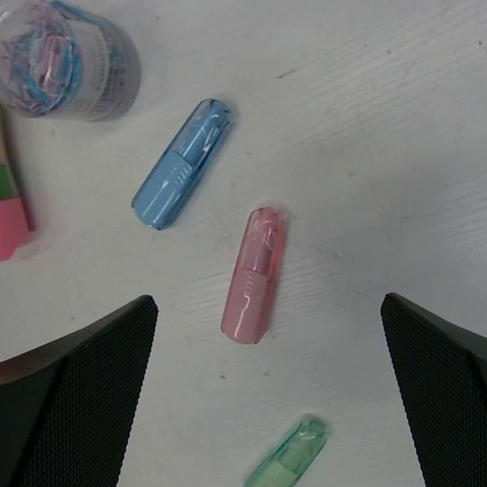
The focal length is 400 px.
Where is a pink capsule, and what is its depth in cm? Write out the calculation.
Location: (256, 275)
Edge pixels: (240, 342), (272, 207)
Size in the image = √((272 − 240)² + (342 − 207)²) = 139 px
True size ≈ 8.5 cm
Distance = focal length × true size / size in the image = 400 × 8.5 / 139 = 24.5 cm
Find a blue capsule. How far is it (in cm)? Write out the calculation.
Location: (182, 163)
Edge pixels: (144, 223), (224, 103)
Size in the image = √((224 − 144)² + (223 − 103)²) = 144 px
True size ≈ 8.5 cm
Distance = focal length × true size / size in the image = 400 × 8.5 / 144 = 23.6 cm
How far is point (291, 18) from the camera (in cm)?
20.2
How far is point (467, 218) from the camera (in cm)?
20.3
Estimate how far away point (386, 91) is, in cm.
19.9
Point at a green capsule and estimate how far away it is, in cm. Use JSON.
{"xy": [287, 462], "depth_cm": 26.1}
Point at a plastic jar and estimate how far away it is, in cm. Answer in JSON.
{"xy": [57, 56], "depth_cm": 19.3}
